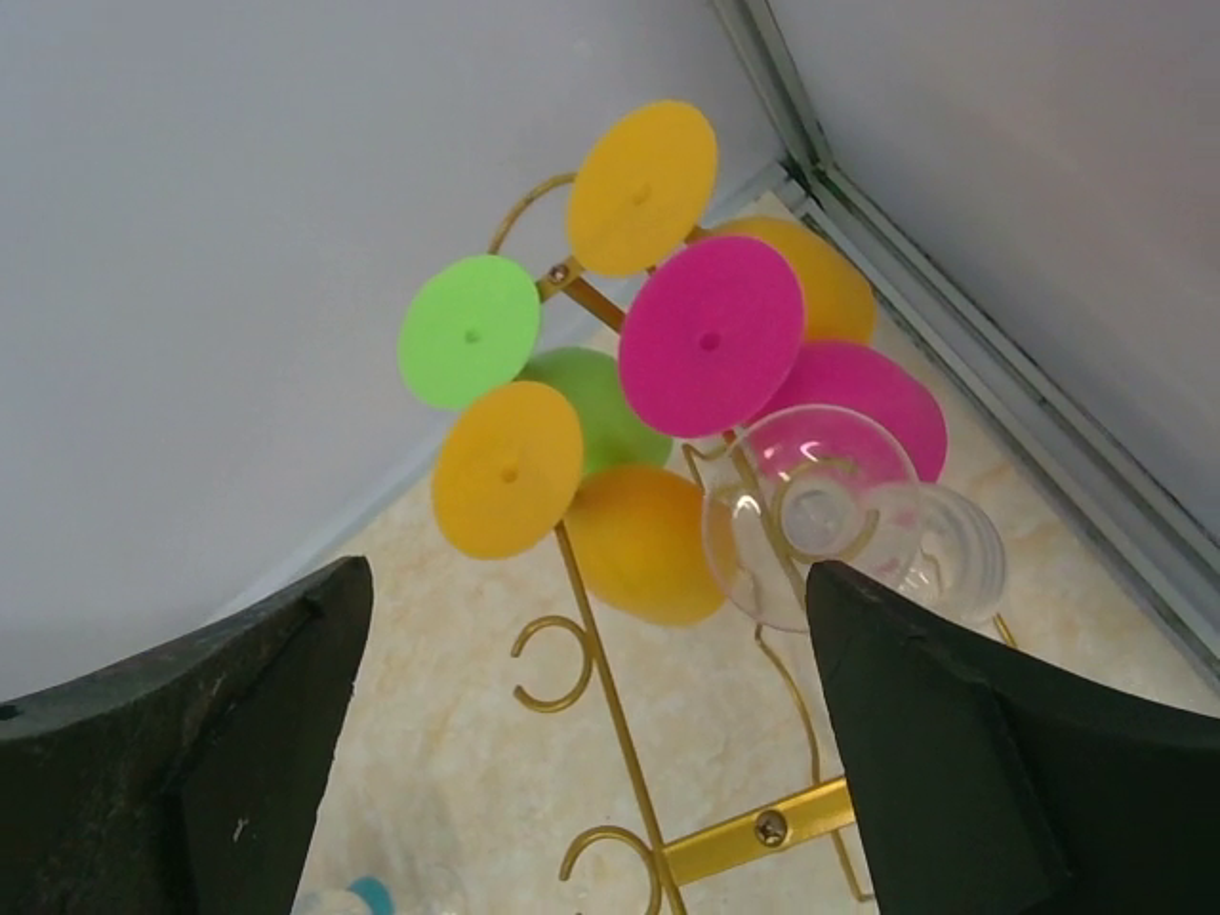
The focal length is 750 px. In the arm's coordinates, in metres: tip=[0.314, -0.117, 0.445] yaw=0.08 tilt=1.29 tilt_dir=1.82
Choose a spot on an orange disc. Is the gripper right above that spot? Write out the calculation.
Orange disc: at (509, 462)
Spot straight below the gripper: (756, 628)
Gap right in the picture ≈ -0.099 m
Gap up in the picture ≈ 0.074 m
Picture right, in the arm's axes = (cos(yaw), sin(yaw)) = (cos(0.08), sin(0.08)) = (0.997, 0.080)
Picture up, in the arm's axes = (-sin(yaw), cos(yaw)) = (-0.080, 0.997)
Move = gap right · picture right + gap up · picture up = -0.099 · (0.997, 0.080) + 0.074 · (-0.080, 0.997) = (-0.105, 0.066) m
Goal = tip + move = (0.314, -0.117) + (-0.105, 0.066) = (0.209, -0.051) m
Length of the move = √((-0.105)² + 0.066²) = 0.124 m
Lined up (within 0.02 m)? 0.124 ≥ 0.02, so no
